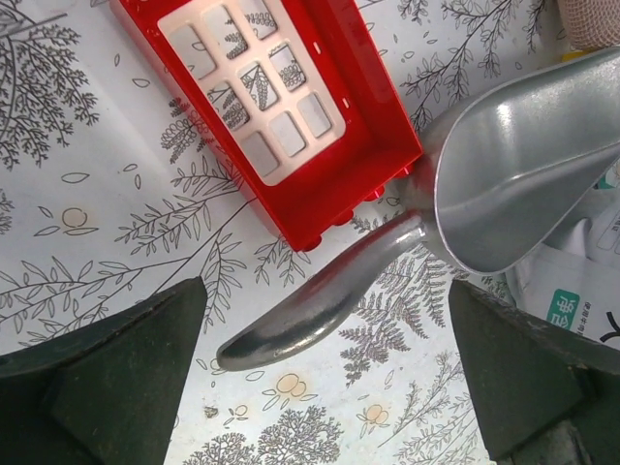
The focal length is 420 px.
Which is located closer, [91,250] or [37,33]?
[37,33]

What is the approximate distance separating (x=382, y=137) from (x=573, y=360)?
4.65 inches

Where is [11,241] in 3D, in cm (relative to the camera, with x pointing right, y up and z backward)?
(-10.0, -0.3, -14.4)

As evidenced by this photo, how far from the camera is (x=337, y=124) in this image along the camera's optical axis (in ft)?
0.578

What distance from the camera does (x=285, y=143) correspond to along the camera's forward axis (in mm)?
170

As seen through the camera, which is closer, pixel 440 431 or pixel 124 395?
pixel 124 395

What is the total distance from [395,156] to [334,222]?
0.038 meters

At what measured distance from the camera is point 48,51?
136 mm

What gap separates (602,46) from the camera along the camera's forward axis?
193 mm

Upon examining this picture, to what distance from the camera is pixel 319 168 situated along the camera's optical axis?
7.00 inches

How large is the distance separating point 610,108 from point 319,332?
19.5 centimetres

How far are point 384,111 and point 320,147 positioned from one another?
3.1cm

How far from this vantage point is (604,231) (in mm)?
199

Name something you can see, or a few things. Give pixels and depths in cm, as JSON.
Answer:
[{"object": "scoop", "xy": [520, 175], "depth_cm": 23.0}]

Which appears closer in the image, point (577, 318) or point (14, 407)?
point (14, 407)

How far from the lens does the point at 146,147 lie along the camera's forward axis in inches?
6.03

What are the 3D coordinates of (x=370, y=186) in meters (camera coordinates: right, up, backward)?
(0.023, 0.018, -0.158)

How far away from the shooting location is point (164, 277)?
0.546 feet
